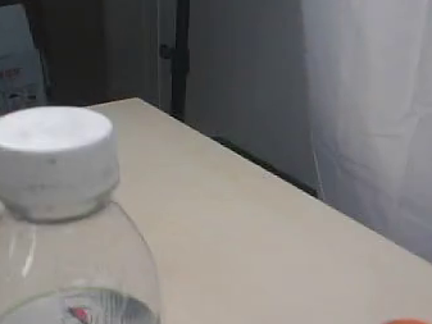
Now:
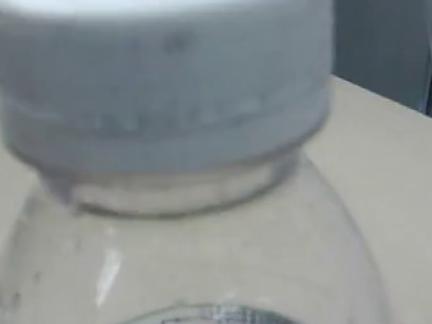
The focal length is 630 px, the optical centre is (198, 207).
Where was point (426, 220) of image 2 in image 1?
[281, 268]
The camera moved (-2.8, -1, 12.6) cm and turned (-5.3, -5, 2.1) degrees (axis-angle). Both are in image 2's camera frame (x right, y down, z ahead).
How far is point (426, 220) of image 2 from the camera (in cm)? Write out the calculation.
In image 1: (281, 268)
Lens distortion: small
Without the rotation = (281, 268) rotated by (5.3, 5, -2.1) degrees = (338, 206)
Parallax in x = 338 - 426 = -88 px
Pixels from centre = 338 - 198 = 140 px
Depth = (focal length * move right - pixels from centre * move ahead) / parallax = (630 * (-2.8) - 140 * 12.6) / (-88) = (-1764 - 1764) / (-88) = -3528 / (-88) = 40.1 cm
